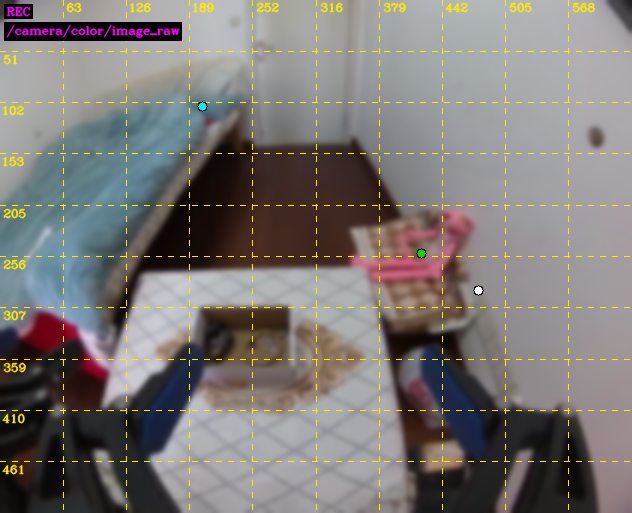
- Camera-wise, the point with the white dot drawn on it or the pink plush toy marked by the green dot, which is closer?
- The point with the white dot drawn on it is nearer the lens.
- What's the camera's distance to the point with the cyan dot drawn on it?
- That's 156 cm.
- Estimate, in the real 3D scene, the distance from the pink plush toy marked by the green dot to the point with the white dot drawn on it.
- I get 30 cm.
